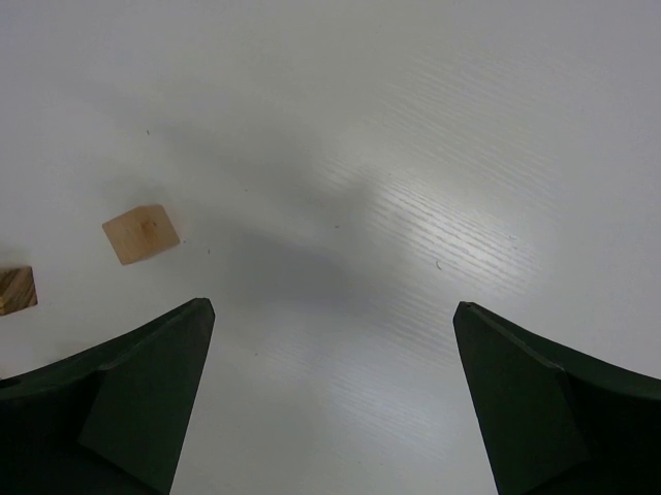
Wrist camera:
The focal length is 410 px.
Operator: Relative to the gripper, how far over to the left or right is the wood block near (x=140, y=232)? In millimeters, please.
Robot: Left by 121 mm
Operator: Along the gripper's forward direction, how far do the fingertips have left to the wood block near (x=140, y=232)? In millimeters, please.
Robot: 97 mm
